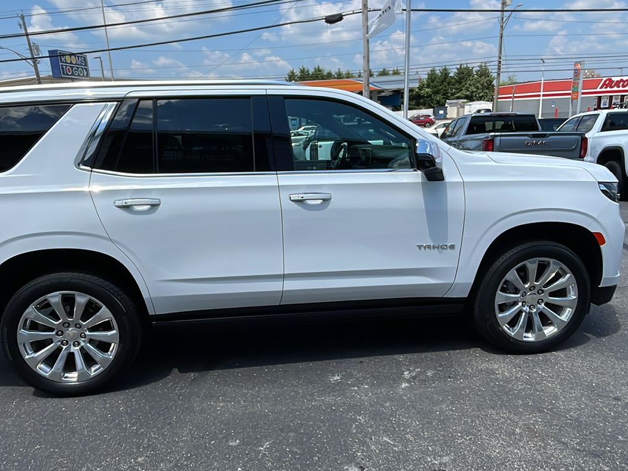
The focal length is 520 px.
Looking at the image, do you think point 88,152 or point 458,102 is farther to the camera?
point 458,102

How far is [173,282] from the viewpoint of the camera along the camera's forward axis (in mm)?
3170

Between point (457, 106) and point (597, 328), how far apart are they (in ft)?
220

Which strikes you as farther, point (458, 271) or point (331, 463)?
point (458, 271)

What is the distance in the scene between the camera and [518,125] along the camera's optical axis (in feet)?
44.8

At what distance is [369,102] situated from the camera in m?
3.49

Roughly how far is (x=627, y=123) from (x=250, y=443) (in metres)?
12.1

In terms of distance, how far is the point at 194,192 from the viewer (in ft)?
10.2

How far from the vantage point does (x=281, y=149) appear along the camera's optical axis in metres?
3.28

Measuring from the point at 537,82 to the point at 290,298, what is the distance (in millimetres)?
66700

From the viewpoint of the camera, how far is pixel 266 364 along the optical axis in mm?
3631

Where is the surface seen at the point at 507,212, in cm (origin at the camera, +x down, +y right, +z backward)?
(-15, 128, -351)

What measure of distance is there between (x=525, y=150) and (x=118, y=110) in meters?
8.21

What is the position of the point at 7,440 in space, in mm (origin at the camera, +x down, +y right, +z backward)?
(1128, -1687, -2761)

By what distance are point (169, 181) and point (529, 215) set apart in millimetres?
2373

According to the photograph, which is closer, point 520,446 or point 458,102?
point 520,446

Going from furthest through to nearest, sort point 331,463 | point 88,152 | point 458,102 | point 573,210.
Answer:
point 458,102, point 573,210, point 88,152, point 331,463

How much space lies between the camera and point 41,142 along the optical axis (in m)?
3.02

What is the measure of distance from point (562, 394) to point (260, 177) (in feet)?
7.42

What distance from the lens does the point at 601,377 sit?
11.2 ft

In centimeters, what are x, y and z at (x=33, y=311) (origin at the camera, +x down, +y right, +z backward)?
(46, -171, -305)

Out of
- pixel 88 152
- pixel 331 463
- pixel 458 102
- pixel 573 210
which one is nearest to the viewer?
pixel 331 463

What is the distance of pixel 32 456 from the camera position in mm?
2630
